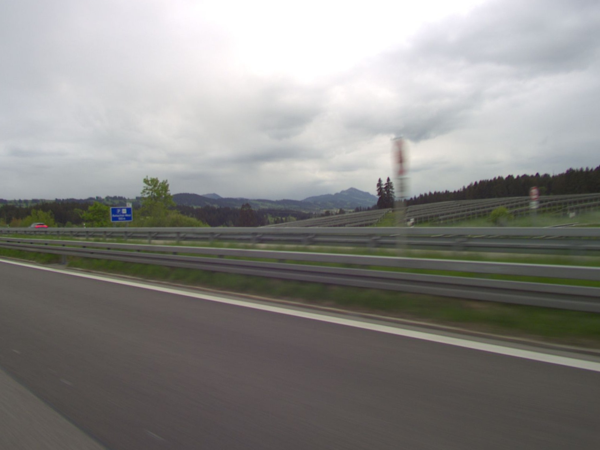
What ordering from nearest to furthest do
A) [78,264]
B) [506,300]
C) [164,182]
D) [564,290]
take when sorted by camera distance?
1. [564,290]
2. [506,300]
3. [78,264]
4. [164,182]

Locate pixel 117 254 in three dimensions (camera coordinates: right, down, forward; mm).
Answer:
(-5880, 921, 12233)

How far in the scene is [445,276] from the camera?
6244 mm

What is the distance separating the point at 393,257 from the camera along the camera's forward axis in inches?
335

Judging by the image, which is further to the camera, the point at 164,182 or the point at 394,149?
the point at 164,182

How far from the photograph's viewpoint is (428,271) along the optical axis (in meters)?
6.90

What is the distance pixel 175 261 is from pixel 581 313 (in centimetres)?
860

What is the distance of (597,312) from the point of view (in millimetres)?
5264

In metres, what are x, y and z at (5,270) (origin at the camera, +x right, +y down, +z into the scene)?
(-10.74, 1.61, 13.48)

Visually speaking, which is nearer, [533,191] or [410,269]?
[410,269]

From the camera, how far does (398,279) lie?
6.72m

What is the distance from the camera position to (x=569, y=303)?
5.39 metres

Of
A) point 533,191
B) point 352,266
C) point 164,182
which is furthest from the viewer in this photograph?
point 164,182

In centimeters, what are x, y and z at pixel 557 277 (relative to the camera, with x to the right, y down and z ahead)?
(373, 74, 611)

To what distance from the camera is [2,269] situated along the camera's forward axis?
14.1 m

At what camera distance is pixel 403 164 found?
317 inches

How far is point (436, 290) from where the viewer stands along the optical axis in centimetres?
633

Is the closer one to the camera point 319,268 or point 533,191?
point 319,268

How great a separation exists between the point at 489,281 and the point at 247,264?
15.6 ft

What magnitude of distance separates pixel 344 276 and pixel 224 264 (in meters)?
3.28

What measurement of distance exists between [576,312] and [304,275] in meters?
4.21

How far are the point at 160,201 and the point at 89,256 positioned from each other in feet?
187

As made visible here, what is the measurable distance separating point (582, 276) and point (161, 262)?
9.18 meters
